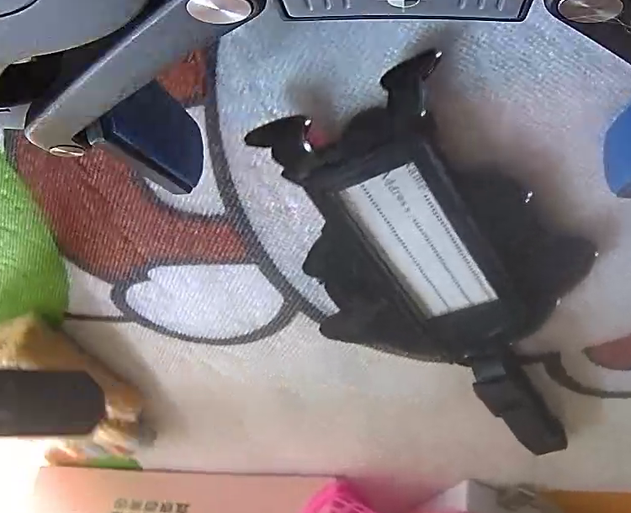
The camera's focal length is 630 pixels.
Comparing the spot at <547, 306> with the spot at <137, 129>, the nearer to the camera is the spot at <137, 129>.
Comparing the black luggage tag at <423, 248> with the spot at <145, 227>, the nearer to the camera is the black luggage tag at <423, 248>.
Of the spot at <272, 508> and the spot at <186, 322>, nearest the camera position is the spot at <186, 322>.
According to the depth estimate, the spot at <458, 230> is 16.3 cm from the camera.
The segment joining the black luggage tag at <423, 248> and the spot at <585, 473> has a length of 15.2 cm.
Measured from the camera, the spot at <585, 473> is 24.7 cm away.
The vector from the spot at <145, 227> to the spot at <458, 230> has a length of 10.2 cm.
